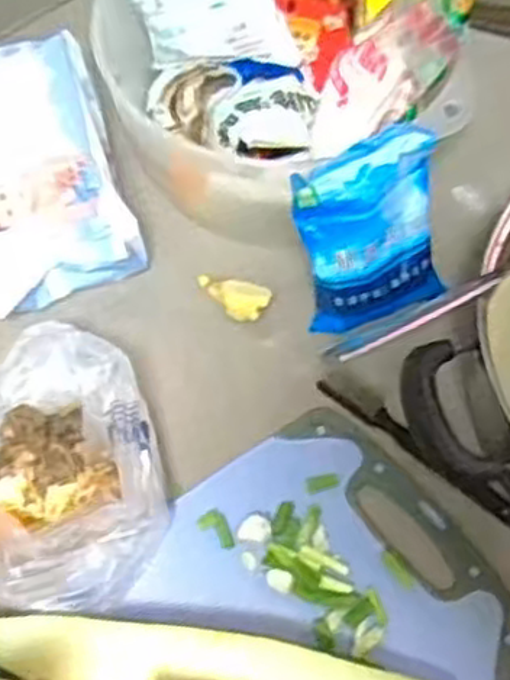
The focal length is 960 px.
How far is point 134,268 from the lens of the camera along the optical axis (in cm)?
65.9

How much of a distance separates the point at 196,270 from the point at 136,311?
52 mm

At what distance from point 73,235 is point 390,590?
0.974 ft

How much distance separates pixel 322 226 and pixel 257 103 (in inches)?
4.16

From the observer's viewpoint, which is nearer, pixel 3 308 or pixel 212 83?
pixel 3 308

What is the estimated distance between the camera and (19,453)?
59.6 centimetres

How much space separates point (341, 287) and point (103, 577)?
0.769ft

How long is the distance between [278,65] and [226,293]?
0.546 ft

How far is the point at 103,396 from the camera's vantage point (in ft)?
1.924

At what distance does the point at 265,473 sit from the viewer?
23.75 inches

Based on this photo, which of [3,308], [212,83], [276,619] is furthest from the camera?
[212,83]

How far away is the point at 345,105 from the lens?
0.619 metres

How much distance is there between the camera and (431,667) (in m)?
0.538

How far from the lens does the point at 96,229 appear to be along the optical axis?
63.0cm

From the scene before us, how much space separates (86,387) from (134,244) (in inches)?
4.35

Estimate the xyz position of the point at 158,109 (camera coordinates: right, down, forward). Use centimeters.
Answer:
(-6.8, -16.2, 71.9)

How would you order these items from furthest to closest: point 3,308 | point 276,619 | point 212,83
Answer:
point 212,83 > point 3,308 > point 276,619

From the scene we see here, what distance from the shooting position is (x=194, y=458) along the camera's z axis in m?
0.621

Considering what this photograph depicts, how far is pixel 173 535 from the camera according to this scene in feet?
1.905

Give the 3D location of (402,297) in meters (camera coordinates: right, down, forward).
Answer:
(0.098, -0.027, 0.642)

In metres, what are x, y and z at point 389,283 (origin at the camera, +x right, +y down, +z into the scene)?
(0.088, -0.036, 0.635)

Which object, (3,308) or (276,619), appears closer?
(276,619)

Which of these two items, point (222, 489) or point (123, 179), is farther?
point (123, 179)
